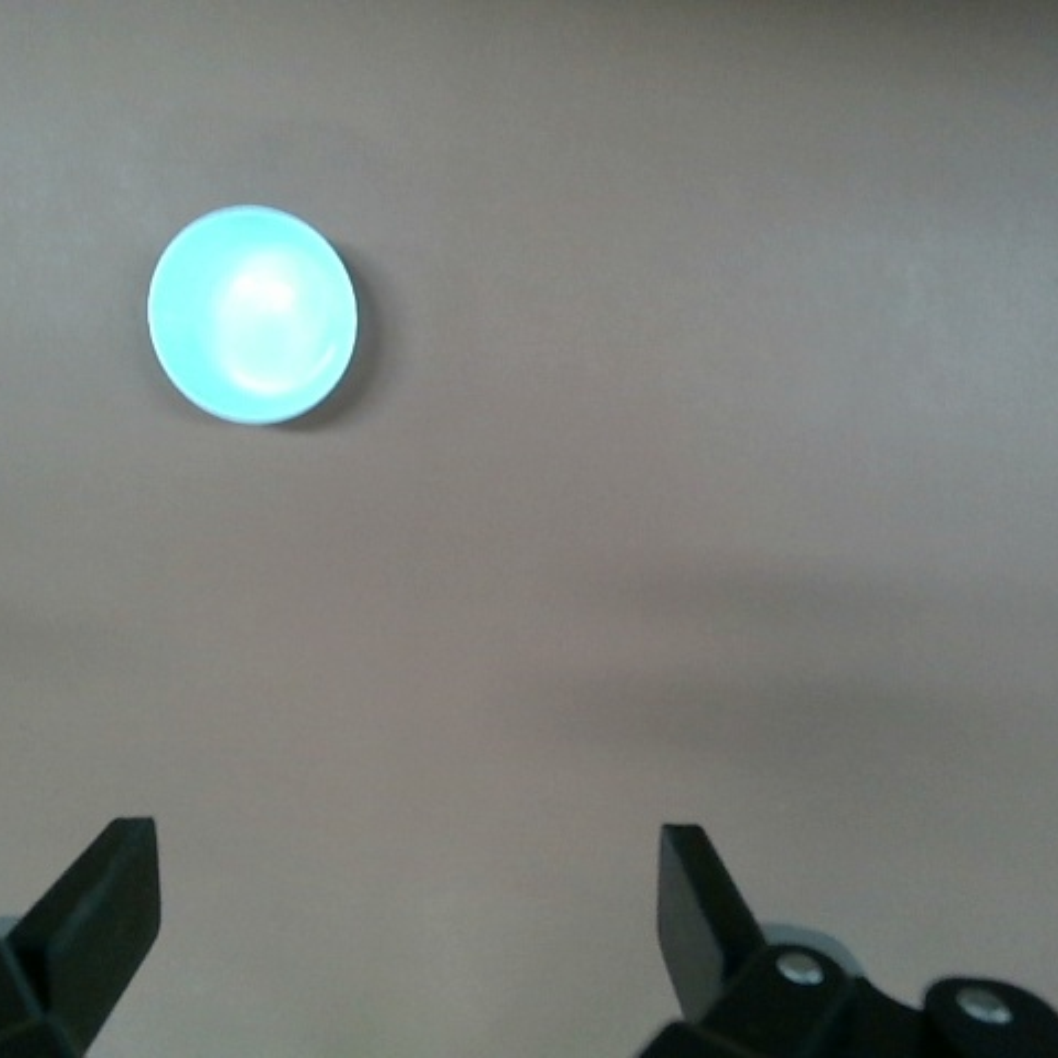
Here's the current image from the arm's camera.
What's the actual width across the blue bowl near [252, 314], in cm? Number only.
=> 12.1
